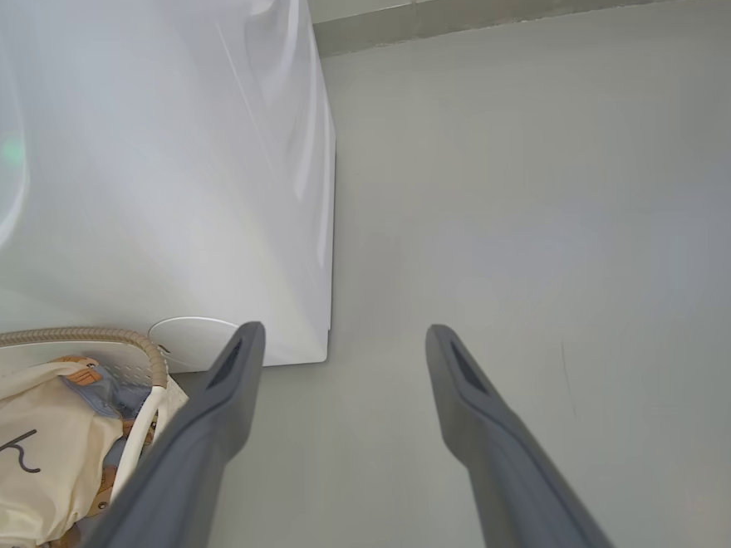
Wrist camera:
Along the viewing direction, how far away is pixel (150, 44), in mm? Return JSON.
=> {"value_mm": 165}
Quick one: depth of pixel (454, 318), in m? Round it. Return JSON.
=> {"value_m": 0.44}
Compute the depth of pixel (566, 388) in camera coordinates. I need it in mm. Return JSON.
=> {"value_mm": 383}
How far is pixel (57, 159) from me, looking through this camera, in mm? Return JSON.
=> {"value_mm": 206}
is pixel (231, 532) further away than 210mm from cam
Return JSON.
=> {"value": true}
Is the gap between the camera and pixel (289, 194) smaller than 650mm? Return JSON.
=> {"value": true}
